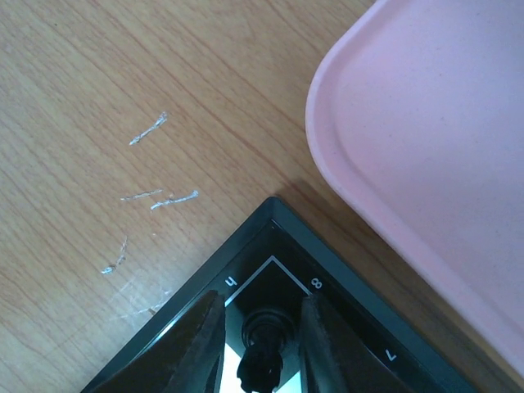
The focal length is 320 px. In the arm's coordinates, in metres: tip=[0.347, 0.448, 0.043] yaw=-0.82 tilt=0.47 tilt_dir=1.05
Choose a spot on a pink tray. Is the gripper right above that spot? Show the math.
Pink tray: at (415, 108)
Going straight down, the gripper lands at: (269, 300)
Error right in the picture ≈ 0.048 m
Error up in the picture ≈ 0.065 m
Picture right, in the arm's axes = (cos(yaw), sin(yaw)) = (cos(-0.82), sin(-0.82)) = (0.682, -0.731)
Picture up, in the arm's axes = (-sin(yaw), cos(yaw)) = (0.731, 0.682)
Move = error right × picture right + error up × picture up = 0.048 × (0.682, -0.731) + 0.065 × (0.731, 0.682) = (0.080, 0.009) m
New position = tip + move = (0.347, 0.448) + (0.080, 0.009) = (0.427, 0.457) m
Length of the move = √(0.080² + 0.009²) = 0.081 m
Lined up (within 0.02 m)? 0.081 ≥ 0.02, so no
